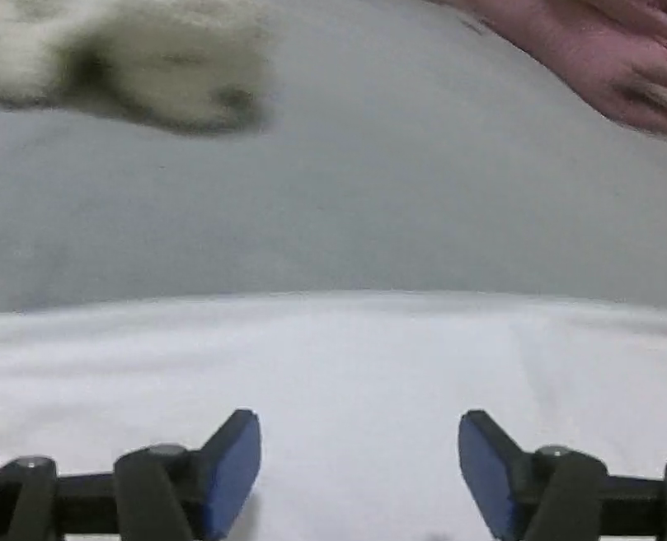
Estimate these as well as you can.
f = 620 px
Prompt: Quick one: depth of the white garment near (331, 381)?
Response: It's roughly 9.3 in from the lens.

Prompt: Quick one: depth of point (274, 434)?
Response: It's roughly 8.1 in from the lens.

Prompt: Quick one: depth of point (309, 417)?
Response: It's roughly 8.5 in from the lens.

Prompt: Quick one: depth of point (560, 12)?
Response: It's roughly 35.7 in from the lens.

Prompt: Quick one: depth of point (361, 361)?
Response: It's roughly 9.8 in from the lens.

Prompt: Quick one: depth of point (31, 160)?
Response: It's roughly 12.5 in from the lens.

